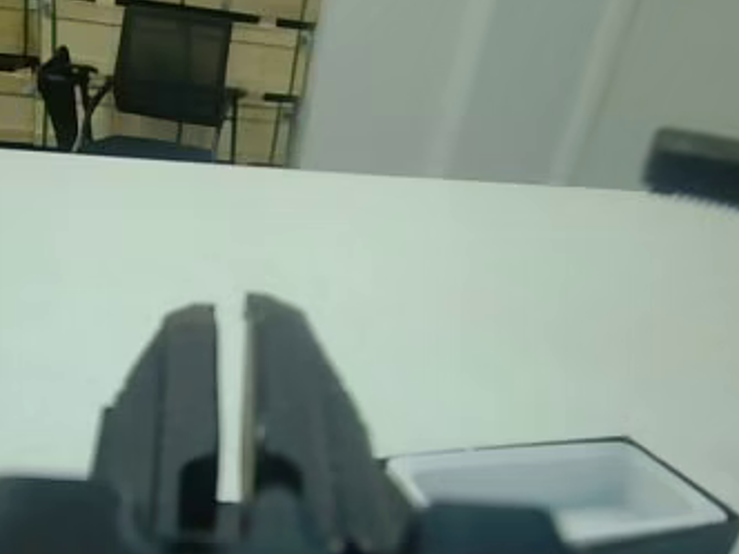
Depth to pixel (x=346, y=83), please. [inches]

approx. 97.7 inches

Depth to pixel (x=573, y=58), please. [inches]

approx. 106.9 inches

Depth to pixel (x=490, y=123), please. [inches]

approx. 106.6 inches

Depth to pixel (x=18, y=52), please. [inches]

approx. 88.3 inches

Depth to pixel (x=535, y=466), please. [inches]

approx. 8.6 inches

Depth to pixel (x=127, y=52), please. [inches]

approx. 82.4 inches

